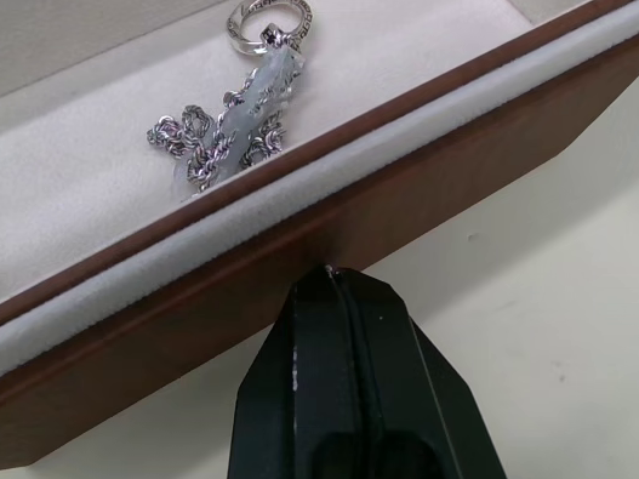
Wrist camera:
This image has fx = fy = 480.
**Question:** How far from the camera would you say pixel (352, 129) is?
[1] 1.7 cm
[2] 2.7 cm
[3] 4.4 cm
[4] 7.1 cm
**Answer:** [4] 7.1 cm

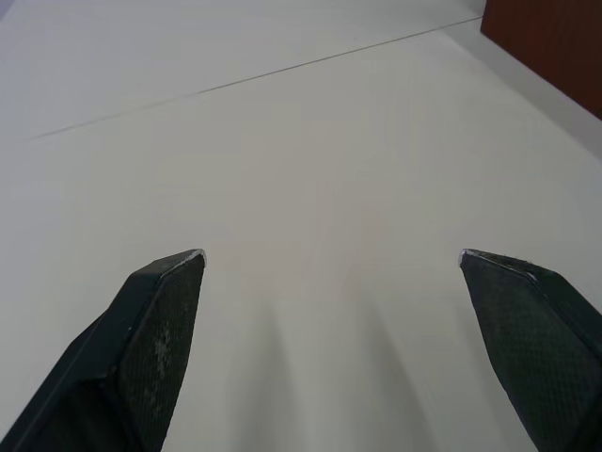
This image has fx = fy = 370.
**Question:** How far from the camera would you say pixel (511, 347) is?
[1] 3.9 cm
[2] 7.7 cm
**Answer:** [2] 7.7 cm

